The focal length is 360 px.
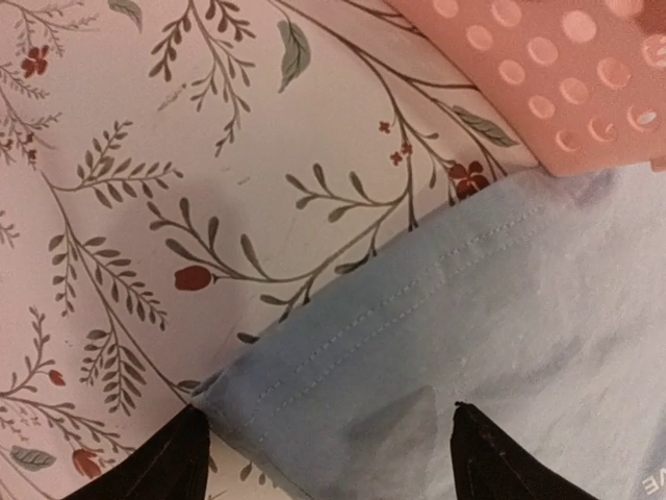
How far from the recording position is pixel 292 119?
0.339 ft

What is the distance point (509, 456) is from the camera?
2.45 inches

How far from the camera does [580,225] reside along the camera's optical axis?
0.12 m

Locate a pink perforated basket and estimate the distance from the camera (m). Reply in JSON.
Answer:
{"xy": [562, 73], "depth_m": 0.077}

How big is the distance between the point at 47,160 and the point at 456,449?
0.512ft

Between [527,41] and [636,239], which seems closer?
[527,41]

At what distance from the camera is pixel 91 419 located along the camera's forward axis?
8.8cm

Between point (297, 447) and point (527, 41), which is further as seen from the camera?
point (297, 447)

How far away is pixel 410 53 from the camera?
111mm

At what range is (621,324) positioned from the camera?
0.417ft

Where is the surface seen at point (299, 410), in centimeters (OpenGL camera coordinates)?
(-0.9, -5.0, -9.9)

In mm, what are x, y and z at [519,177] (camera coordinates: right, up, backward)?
(70, 25, -117)

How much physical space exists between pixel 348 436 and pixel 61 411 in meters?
0.10

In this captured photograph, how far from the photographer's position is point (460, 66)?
10.8cm

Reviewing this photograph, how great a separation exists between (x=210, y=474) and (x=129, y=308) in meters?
0.06

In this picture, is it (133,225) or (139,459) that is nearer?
(139,459)

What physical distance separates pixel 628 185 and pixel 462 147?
102 millimetres

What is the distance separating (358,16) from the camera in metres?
0.11
